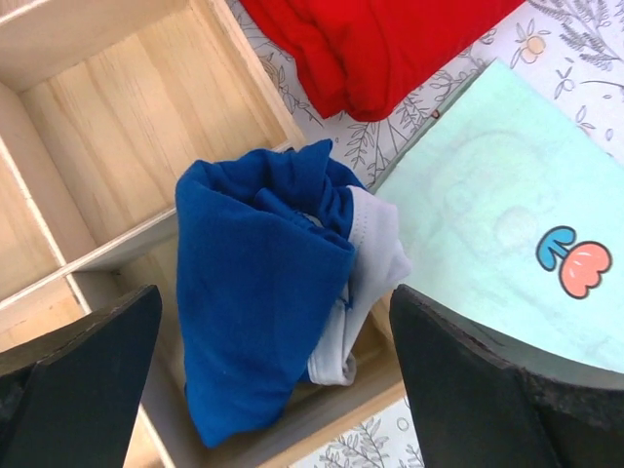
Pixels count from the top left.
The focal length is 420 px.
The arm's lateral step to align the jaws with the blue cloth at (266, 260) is 0.2 cm left.
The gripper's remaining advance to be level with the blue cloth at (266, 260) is 0.5 cm.
